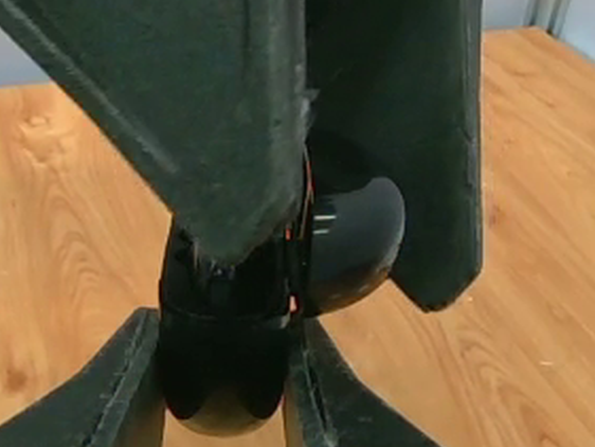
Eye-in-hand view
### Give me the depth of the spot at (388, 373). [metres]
0.474 m

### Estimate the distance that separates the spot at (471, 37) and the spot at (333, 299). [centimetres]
6.7 cm

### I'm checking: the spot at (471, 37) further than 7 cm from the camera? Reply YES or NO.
YES

